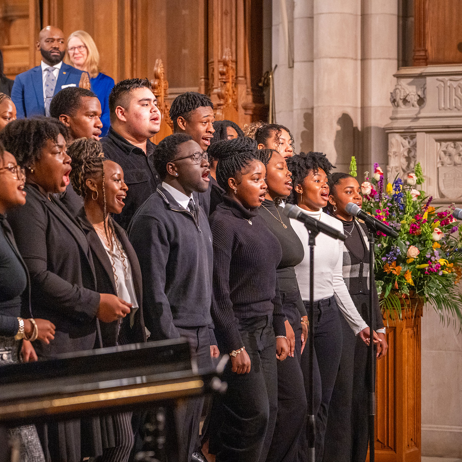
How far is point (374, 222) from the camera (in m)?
8.469
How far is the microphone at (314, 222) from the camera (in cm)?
692.2
